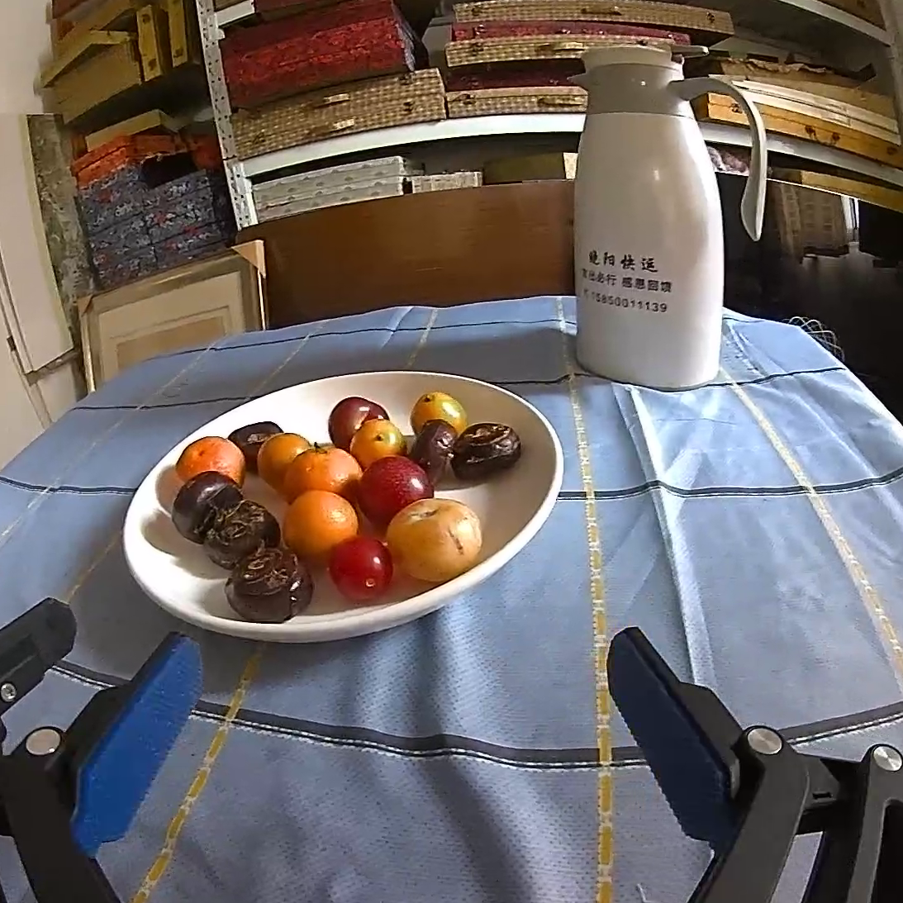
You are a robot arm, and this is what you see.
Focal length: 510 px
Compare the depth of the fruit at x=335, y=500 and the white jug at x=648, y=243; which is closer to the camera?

fruit

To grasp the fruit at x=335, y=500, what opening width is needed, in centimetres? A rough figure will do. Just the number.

4

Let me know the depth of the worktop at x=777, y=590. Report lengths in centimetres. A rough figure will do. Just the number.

20

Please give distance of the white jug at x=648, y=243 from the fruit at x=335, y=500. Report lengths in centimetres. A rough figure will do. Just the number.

31

